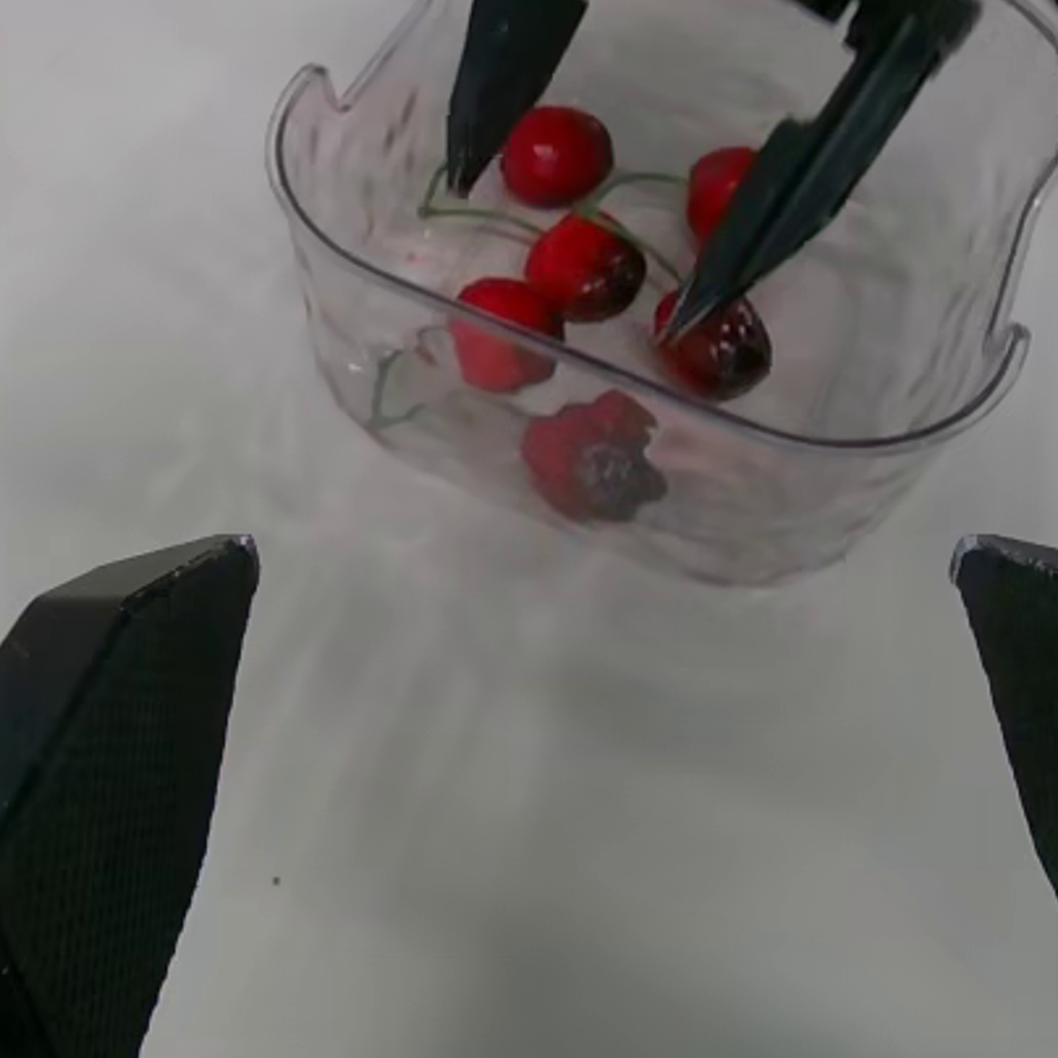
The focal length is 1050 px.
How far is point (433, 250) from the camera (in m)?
0.283
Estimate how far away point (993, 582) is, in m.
0.096
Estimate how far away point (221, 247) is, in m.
0.273
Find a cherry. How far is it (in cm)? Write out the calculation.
Pixel: (559, 153)
Endpoints: (556, 108), (556, 205)
Size in pixels = 205 - 108 = 97 px
Actual size ≈ 2.6 cm
Depth = focal length × actual size / size in pixels = 1050 × 2.6 / 97 = 28.1 cm
